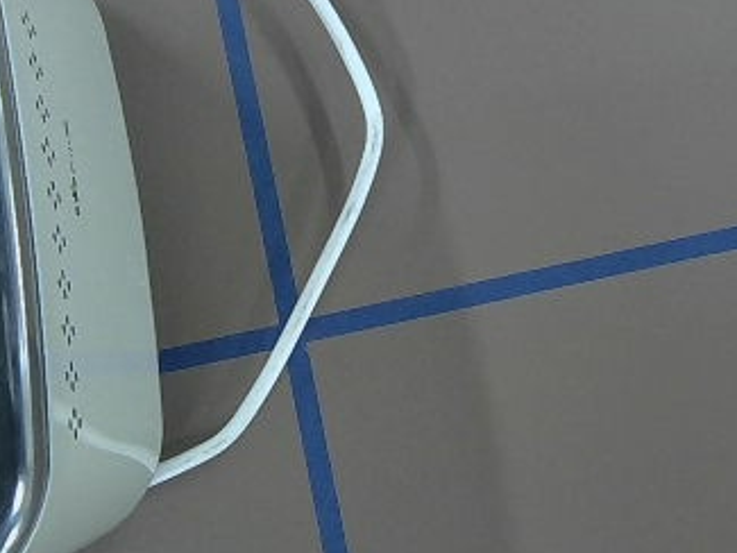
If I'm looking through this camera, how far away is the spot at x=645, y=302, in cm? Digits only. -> 45.7
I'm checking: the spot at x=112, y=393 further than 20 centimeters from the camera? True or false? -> true
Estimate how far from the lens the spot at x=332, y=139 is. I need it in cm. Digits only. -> 46.6
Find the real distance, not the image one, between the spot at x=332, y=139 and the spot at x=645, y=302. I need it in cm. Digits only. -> 15.5
